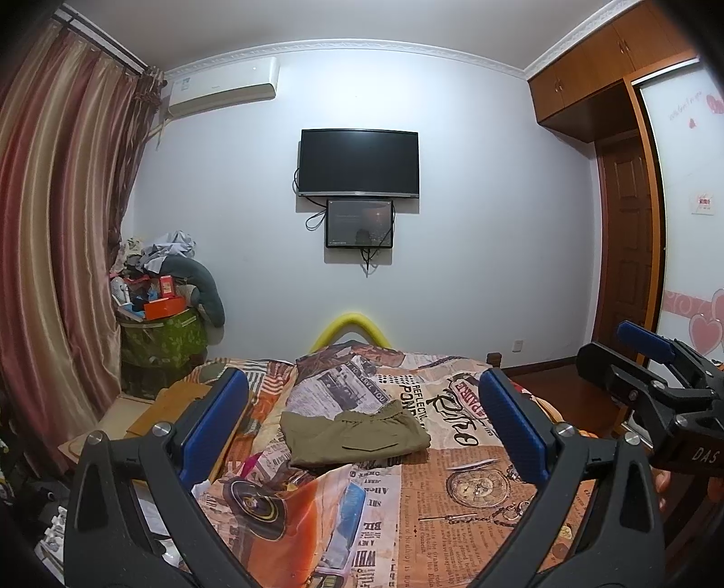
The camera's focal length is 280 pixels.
The cluttered green box @ [158, 339] has a depth from the camera of 123 cm.
From the lens, the TV @ [359, 162] is about 152 cm away.
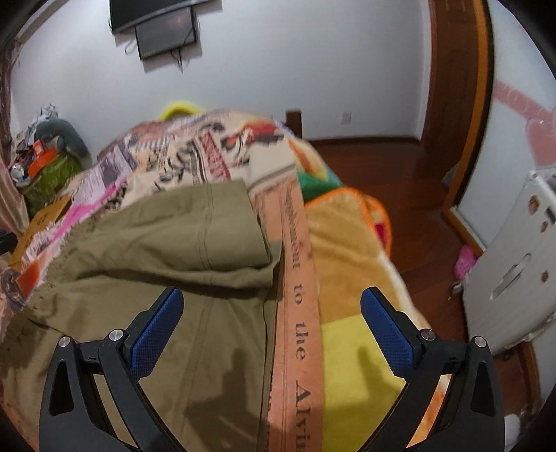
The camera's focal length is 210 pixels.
The wooden floor @ [399, 167] has a depth from the camera of 137 cm.
From the lens, the pants @ [173, 257] is about 20 cm away.
